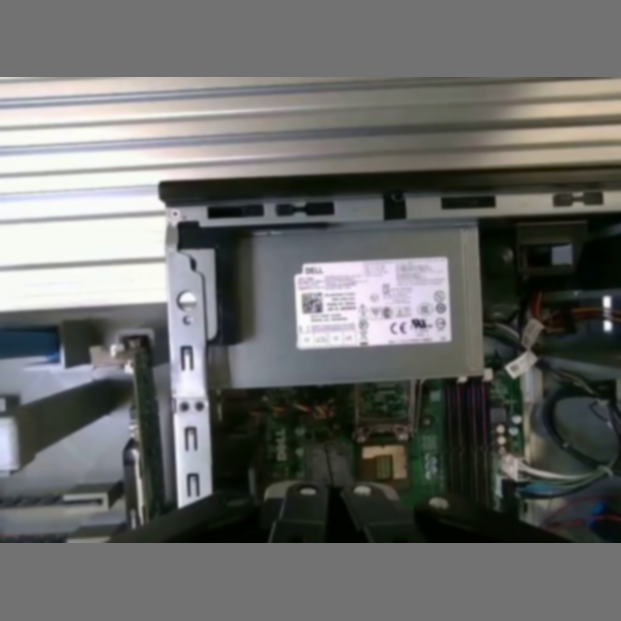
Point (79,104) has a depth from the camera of 37.0 cm.
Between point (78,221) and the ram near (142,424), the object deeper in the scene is point (78,221).
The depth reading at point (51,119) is 37.0 cm.
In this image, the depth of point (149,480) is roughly 30.0 cm.
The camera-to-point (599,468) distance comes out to 32.4 cm.
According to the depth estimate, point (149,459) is 30.4 cm from the camera.
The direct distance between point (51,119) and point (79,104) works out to 2.7 cm.
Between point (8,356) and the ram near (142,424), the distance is 9.4 cm.
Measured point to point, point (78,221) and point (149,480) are 22.3 cm apart.
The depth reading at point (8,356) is 27.3 cm.
